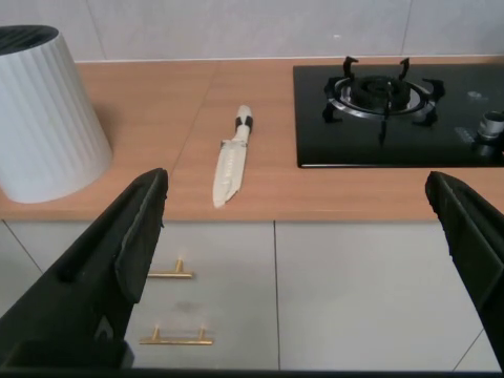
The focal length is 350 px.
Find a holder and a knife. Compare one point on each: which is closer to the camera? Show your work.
Holder: at (25, 110), depth ≈ 40.7 cm
Knife: at (232, 158), depth ≈ 52.9 cm
Comparison: 40.7 < 52.9
Closer to the camera: holder
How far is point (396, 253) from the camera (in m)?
0.523
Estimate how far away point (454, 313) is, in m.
0.666
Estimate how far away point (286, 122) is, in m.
0.634
